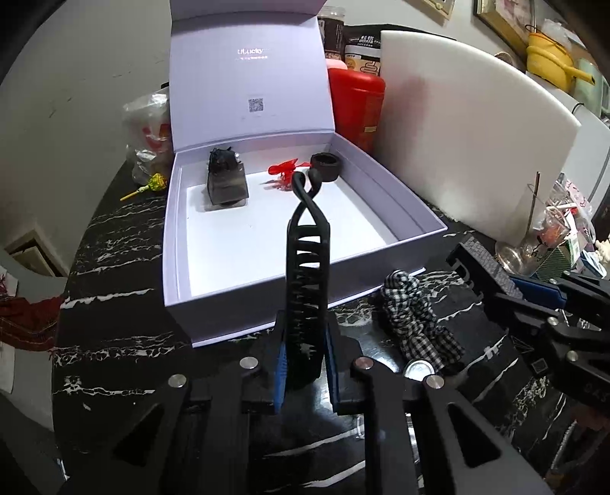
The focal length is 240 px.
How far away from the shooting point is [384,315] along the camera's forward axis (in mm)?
184

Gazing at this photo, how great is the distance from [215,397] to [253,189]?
260 millimetres

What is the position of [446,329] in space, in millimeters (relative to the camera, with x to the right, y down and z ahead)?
(112, 57, 154)

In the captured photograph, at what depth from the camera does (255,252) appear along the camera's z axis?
21.5cm

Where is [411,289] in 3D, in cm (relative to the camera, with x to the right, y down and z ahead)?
(8.5, 2.5, 17.0)

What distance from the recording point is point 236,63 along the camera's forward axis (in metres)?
0.220

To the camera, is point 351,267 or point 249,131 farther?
point 249,131

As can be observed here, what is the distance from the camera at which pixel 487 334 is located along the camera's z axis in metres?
0.172

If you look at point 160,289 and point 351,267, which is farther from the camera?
point 160,289

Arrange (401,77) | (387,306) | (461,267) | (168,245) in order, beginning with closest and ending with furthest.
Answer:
(461,267), (168,245), (387,306), (401,77)

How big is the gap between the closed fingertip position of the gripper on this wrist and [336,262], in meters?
0.039

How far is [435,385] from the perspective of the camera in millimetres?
62

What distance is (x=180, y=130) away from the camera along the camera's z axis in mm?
230

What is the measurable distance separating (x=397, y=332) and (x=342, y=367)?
4.09 inches

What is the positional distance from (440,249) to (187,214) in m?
0.299

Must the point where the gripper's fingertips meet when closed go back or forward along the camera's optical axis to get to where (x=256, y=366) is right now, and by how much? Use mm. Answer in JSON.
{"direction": "back", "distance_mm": 53}

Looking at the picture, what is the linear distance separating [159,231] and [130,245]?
1.60 inches

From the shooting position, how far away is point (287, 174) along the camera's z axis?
0.913 feet

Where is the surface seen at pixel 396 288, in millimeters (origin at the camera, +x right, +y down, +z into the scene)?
(73, 24, 173)

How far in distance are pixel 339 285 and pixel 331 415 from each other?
9.4cm

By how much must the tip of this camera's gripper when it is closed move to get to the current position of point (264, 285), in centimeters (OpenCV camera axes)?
(-2.2, -1.9, 0.0)

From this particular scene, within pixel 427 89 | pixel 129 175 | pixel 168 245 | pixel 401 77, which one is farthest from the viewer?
pixel 129 175

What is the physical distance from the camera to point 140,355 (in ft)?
0.458

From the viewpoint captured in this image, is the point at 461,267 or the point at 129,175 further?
the point at 129,175

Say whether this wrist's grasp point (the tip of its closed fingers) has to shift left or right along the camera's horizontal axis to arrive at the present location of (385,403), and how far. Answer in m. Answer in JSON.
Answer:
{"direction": "right", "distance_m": 0.025}

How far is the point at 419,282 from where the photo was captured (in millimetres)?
210

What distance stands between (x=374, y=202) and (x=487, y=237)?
196 mm
